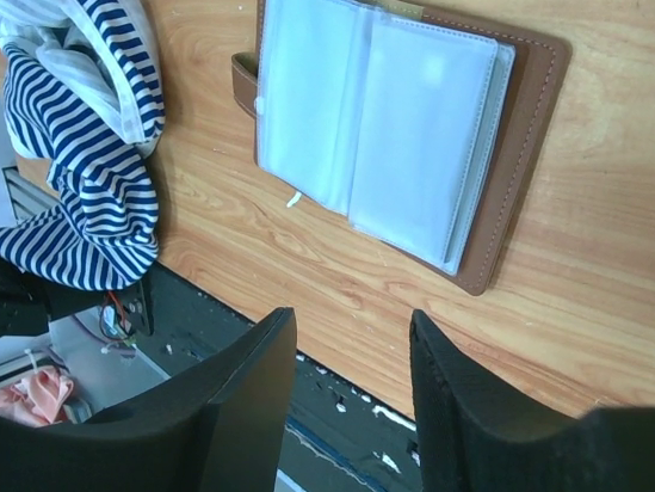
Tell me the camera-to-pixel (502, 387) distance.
8.5 cm
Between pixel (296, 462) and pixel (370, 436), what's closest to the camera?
pixel (370, 436)
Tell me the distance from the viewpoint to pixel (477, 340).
22.8 cm
